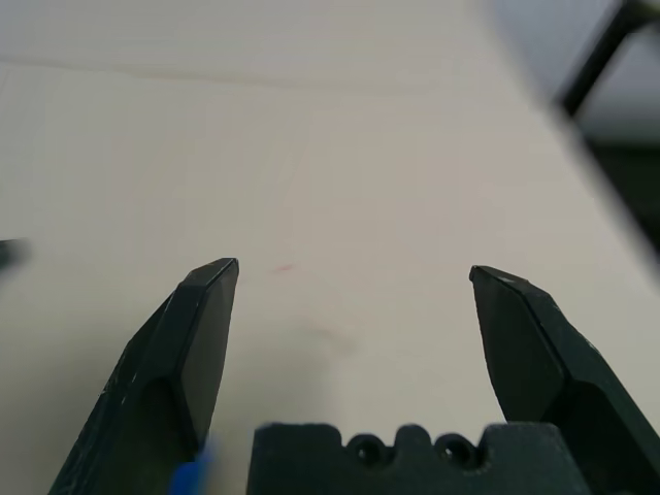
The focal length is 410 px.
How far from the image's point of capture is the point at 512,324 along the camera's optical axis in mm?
99

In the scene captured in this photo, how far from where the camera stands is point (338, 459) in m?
0.062

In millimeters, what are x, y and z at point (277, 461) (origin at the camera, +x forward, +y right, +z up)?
(61, -7, -32)

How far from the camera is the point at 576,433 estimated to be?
7.9cm

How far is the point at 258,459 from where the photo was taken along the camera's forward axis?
0.200 ft

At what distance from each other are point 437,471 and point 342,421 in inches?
5.66

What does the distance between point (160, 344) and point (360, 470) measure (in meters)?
0.042

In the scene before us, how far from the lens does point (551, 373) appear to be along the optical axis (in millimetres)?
81

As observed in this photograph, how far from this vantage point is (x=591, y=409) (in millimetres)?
76

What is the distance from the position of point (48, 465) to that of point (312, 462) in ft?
0.550

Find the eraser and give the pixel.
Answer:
(189,479)

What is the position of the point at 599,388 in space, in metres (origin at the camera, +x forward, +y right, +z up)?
(0.075, 0.051, -0.026)

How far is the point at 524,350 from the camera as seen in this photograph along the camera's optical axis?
92 mm

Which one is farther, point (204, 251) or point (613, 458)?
point (204, 251)

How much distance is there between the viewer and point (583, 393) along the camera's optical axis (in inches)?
3.04

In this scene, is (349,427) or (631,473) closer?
(631,473)
